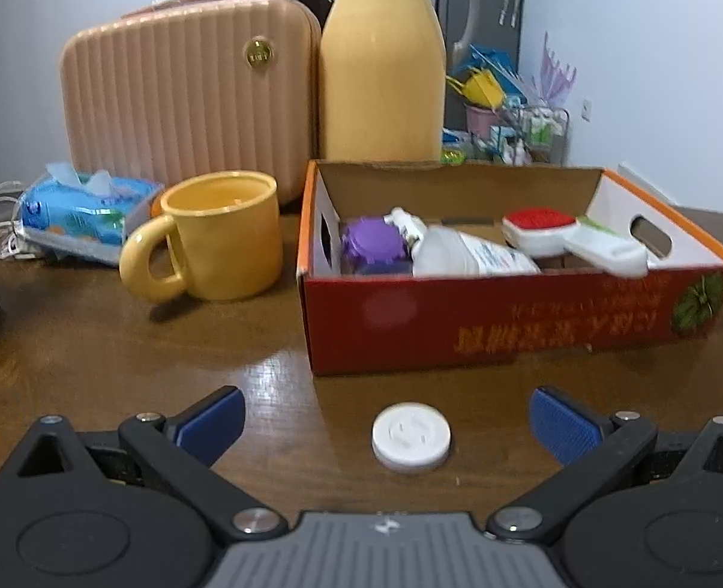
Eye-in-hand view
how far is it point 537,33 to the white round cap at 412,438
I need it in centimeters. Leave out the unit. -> 268.0
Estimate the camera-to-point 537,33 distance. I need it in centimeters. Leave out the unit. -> 214.8
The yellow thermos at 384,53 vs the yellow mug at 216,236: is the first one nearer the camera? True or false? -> false
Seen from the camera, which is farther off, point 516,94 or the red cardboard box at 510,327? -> point 516,94
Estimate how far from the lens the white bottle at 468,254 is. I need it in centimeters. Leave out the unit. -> 28.4
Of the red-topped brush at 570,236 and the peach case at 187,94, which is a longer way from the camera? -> peach case
